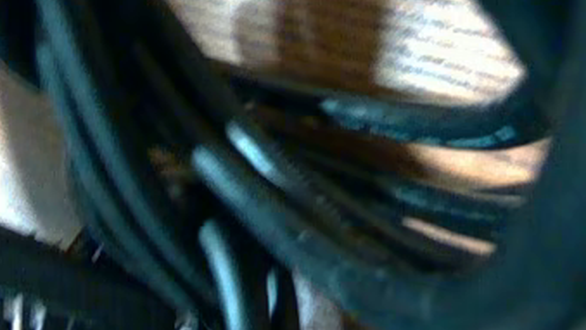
the surface at <18, 256> camera depth: 0.106 m
depth gap the surface at <111, 280> vs the surface at <460, 50>: 0.034 m
the surface at <414, 63> depth estimate: 0.086 m
depth reading for the surface at <360, 237>: 0.080 m
